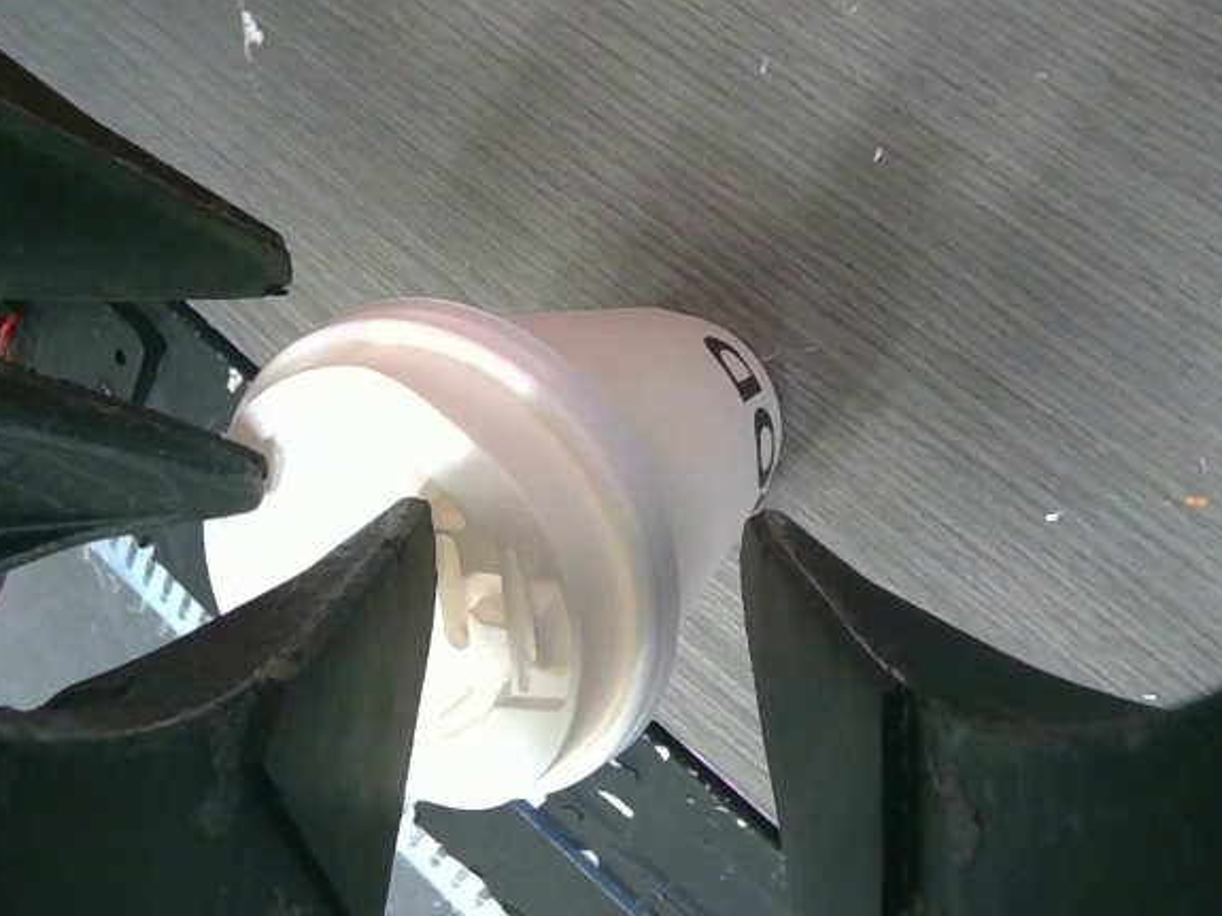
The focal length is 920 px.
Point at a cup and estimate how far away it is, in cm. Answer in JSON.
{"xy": [576, 428], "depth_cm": 13.8}
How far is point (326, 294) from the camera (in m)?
0.300
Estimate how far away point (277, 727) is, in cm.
7.6
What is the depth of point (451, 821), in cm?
33.4
